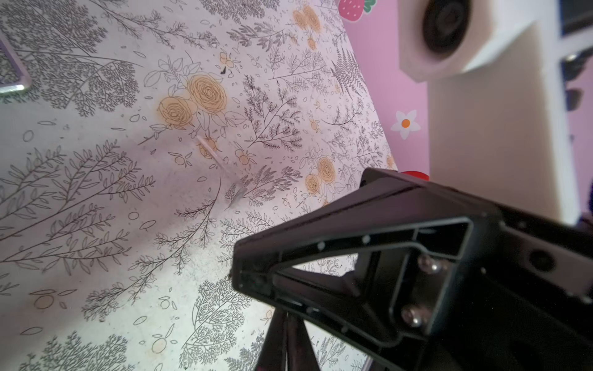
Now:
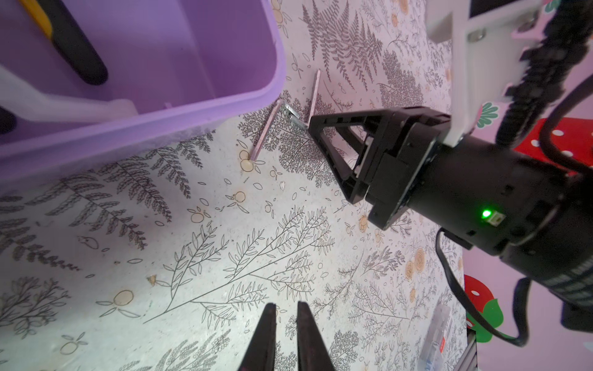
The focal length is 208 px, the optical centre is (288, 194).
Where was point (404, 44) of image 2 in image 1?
out of view
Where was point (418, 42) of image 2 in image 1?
out of view
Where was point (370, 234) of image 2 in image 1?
[228, 158]
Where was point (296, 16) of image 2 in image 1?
out of view
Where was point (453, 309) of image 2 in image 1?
hidden
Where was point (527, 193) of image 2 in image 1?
moved
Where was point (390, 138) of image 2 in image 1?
moved
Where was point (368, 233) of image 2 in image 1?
[225, 158]
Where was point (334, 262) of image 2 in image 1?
[165, 205]
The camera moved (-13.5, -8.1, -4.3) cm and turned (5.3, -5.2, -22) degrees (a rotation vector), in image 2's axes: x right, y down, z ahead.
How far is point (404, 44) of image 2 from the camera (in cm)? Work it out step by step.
In image 1: out of view, so can't triangulate
Depth ≈ 34.3 cm
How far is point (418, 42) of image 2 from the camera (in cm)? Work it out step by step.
In image 1: out of view, so can't triangulate
Depth ≈ 37.9 cm
